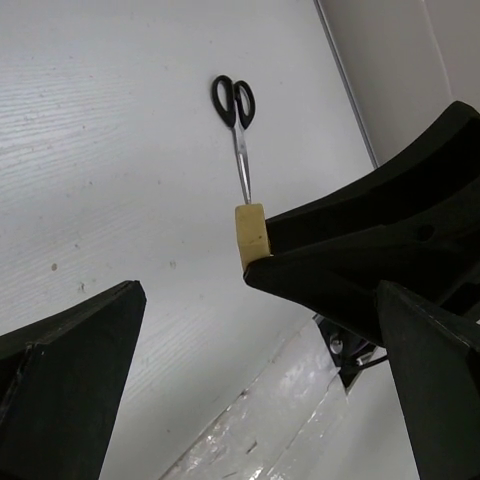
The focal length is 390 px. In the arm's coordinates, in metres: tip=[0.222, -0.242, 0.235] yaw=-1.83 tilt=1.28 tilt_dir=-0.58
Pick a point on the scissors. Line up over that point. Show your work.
Scissors: at (237, 114)
Where the gripper would land: (61, 319)
Offset right in the image ≈ 0.169 m
Offset up in the image ≈ 0.254 m
Image right, in the arm's axes = (cos(yaw), sin(yaw)) = (cos(-1.83), sin(-1.83)) = (-0.256, -0.967)
Image up, in the arm's axes = (-sin(yaw), cos(yaw)) = (0.967, -0.256)
Move = offset right × image right + offset up × image up = 0.169 × (-0.256, -0.967) + 0.254 × (0.967, -0.256) = (0.202, -0.228) m
Target = tip + move = (0.222, -0.242) + (0.202, -0.228) = (0.424, -0.470) m
Distance to move = √(0.202² + (-0.228)²) = 0.305 m
Already lined up (within 0.02 m)? 0.305 ≥ 0.02, so no
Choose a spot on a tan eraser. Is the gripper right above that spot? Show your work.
Tan eraser: at (253, 240)
Where the gripper would land: (61, 319)
Offset right in the image ≈ 0.008 m
Offset up in the image ≈ 0.023 m
Image right, in the arm's axes = (cos(yaw), sin(yaw)) = (cos(-1.83), sin(-1.83)) = (-0.256, -0.967)
Image up, in the arm's axes = (-sin(yaw), cos(yaw)) = (0.967, -0.256)
Move = offset right × image right + offset up × image up = 0.008 × (-0.256, -0.967) + 0.023 × (0.967, -0.256) = (0.020, -0.014) m
Target = tip + move = (0.222, -0.242) + (0.020, -0.014) = (0.242, -0.256) m
Distance to move = √(0.020² + (-0.014)²) = 0.024 m
Lined up (within 0.02 m)? 0.024 ≥ 0.02, so no
